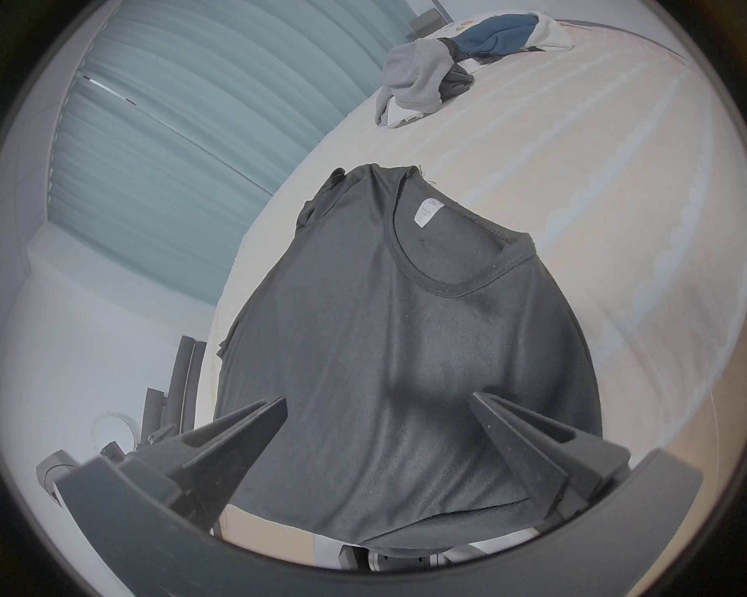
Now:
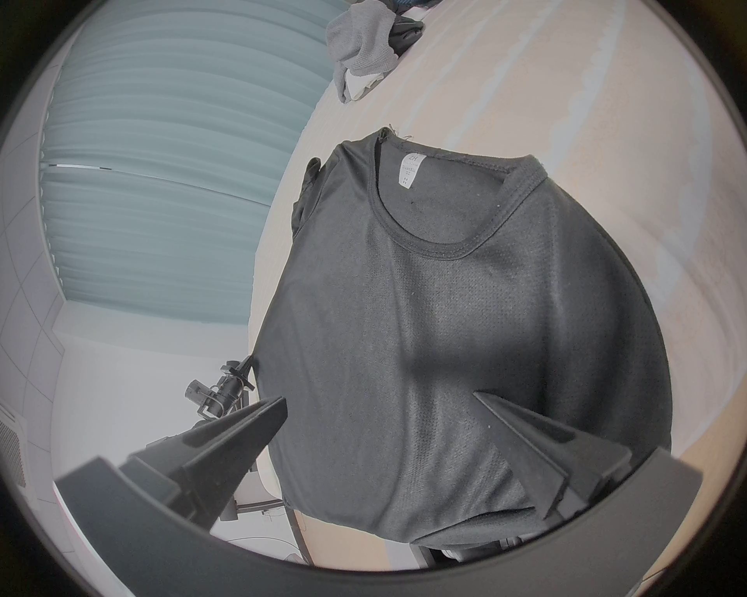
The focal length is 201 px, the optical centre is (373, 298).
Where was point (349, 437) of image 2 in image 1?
[312, 435]
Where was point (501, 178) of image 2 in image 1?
[501, 244]
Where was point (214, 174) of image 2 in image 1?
[229, 146]
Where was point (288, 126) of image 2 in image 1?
[315, 125]
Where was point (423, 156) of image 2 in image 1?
[441, 204]
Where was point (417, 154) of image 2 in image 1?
[437, 201]
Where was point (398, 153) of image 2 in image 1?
[420, 193]
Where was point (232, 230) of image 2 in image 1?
[228, 206]
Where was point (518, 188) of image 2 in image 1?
[511, 255]
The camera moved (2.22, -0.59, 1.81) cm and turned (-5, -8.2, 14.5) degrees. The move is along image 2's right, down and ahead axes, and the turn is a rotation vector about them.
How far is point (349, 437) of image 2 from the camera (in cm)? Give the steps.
In image 1: (312, 435)
Lens distortion: too large to triangulate
Estimated depth ~ 16.7 cm
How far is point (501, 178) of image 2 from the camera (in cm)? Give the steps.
In image 1: (501, 244)
Lens distortion: too large to triangulate
Estimated depth ~ 9.1 cm
